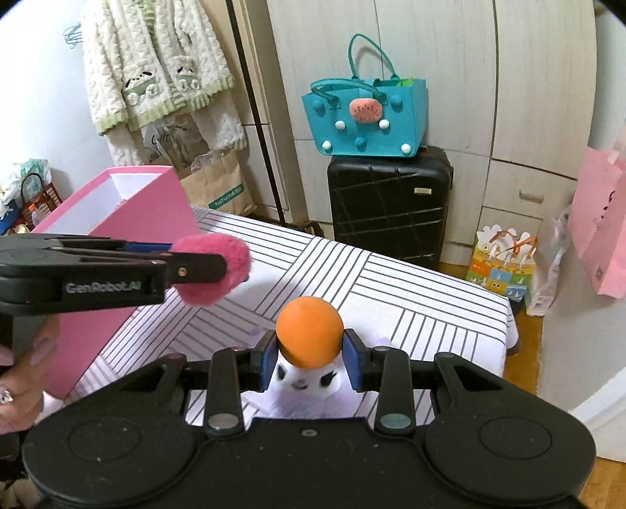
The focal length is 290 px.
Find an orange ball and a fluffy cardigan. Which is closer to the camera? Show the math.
Orange ball: at (309, 327), depth ≈ 14.0 cm
Fluffy cardigan: at (155, 60), depth ≈ 67.9 cm
Compare the depths: 14.0 < 67.9
Closer: orange ball
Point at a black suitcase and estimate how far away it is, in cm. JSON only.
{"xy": [387, 204], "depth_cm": 76.4}
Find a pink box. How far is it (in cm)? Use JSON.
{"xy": [140, 204], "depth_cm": 26.2}
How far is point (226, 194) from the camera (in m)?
1.135
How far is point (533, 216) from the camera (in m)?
0.773
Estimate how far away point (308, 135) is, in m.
0.942
